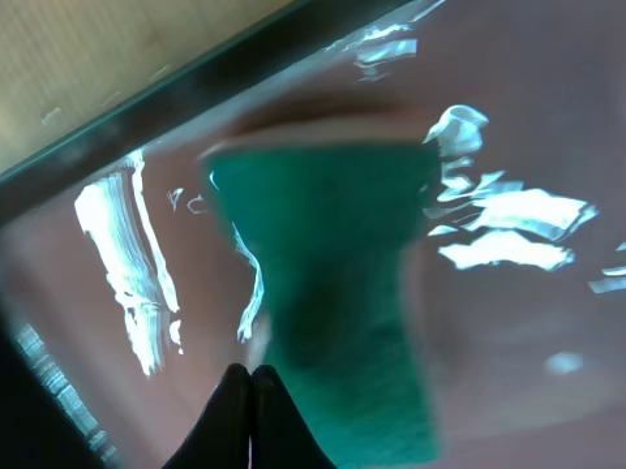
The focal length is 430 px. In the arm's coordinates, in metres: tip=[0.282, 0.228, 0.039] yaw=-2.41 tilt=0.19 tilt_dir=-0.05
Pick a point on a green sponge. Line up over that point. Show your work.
Green sponge: at (347, 300)
Spot straight below the gripper: (265, 307)
Gap right in the image ≈ 0.025 m
Gap up in the image ≈ 0.003 m
Image right, in the arm's axes = (cos(yaw), sin(yaw)) = (cos(-2.41), sin(-2.41)) = (-0.744, -0.668)
Image up, in the arm's axes = (-sin(yaw), cos(yaw)) = (0.668, -0.744)
Move = gap right · image right + gap up · image up = 0.025 · (-0.744, -0.668) + 0.003 · (0.668, -0.744) = (-0.017, -0.019) m
Goal = tip + move = (0.282, 0.228) + (-0.017, -0.019) = (0.265, 0.209) m
Distance to move = √((-0.017)² + (-0.019)²) = 0.025 m
Lined up before the move (within 0.02 m)? 0.025 ≥ 0.02, so no
